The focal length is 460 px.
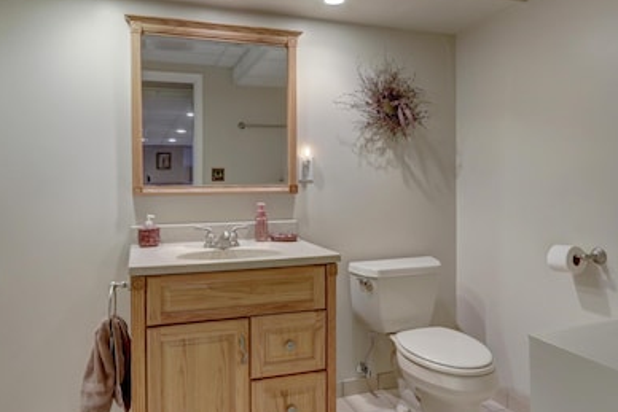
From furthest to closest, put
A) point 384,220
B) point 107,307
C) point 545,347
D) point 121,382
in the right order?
point 384,220
point 107,307
point 121,382
point 545,347

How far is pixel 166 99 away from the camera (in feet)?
7.15

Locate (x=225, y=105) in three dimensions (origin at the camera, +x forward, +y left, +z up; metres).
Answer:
(2.29, 0.42, 0.51)

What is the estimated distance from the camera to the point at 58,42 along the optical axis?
79.1 inches

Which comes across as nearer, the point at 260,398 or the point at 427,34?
the point at 260,398

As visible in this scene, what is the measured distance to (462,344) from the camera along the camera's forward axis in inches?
81.9

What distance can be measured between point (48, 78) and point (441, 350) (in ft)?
6.84

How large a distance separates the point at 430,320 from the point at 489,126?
43.5 inches

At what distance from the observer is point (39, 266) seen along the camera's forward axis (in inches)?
80.1

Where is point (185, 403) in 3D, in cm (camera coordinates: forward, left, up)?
(175, 46, -73)

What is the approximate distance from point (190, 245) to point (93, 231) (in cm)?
43

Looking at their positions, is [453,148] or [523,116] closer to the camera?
[523,116]

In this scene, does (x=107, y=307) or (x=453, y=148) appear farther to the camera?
(x=453, y=148)

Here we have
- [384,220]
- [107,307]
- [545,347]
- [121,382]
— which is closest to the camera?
[545,347]

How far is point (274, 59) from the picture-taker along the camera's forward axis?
2.34 metres

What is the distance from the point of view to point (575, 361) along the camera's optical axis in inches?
36.1

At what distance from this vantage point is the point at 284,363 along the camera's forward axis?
187 centimetres

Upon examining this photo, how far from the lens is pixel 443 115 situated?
2.68m

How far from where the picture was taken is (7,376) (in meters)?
2.03

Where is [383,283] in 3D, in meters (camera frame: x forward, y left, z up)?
(2.30, -0.37, -0.38)

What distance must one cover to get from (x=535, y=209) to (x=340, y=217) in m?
0.97

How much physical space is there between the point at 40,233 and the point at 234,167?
903 mm

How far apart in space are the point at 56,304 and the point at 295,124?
4.55 feet
